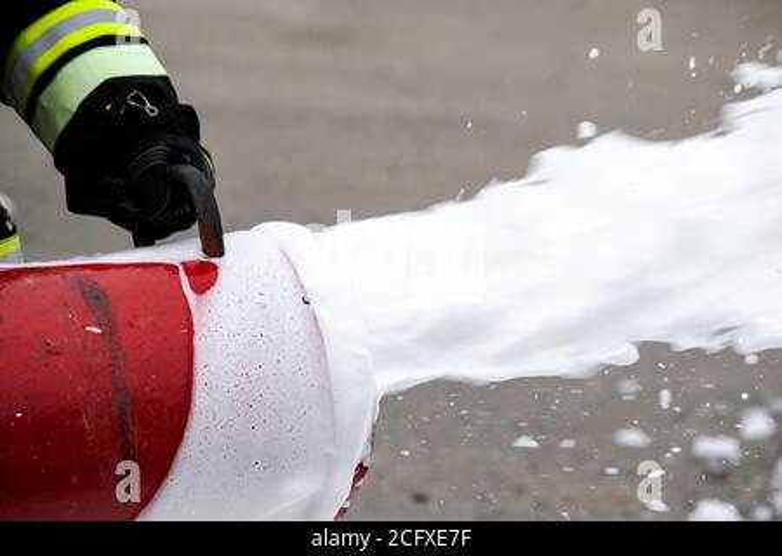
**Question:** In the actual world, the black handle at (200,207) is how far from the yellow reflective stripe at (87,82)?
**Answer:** 0.3 meters.

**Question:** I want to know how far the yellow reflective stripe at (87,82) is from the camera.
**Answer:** 1.9 meters.

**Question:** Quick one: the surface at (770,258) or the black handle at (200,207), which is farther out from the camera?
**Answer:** The surface at (770,258).

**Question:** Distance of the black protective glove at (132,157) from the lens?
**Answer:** 1.9 meters.

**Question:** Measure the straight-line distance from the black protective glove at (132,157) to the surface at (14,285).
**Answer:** 0.2 meters.

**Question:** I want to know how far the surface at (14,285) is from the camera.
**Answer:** 1.7 meters.

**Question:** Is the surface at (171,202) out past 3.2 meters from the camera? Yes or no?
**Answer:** No.

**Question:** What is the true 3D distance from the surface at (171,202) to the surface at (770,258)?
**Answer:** 0.8 meters.

